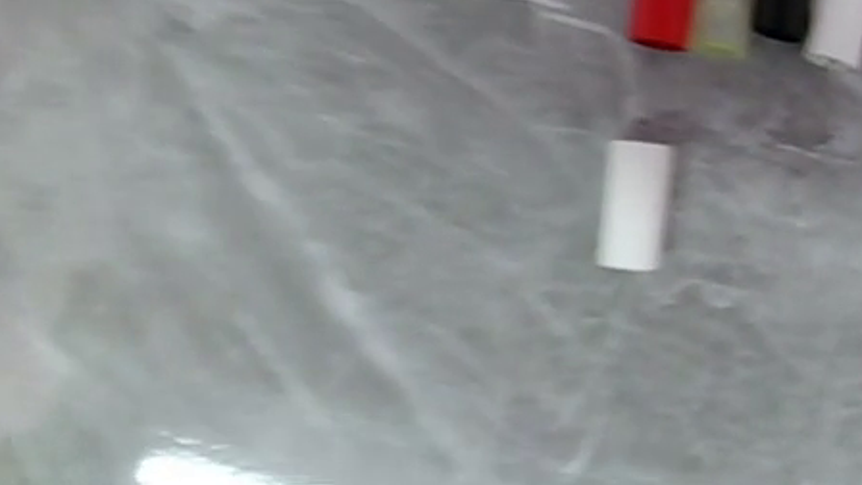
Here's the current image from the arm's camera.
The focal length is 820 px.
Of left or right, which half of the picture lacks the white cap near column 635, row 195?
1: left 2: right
1: left
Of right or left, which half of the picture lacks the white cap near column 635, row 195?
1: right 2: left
2: left
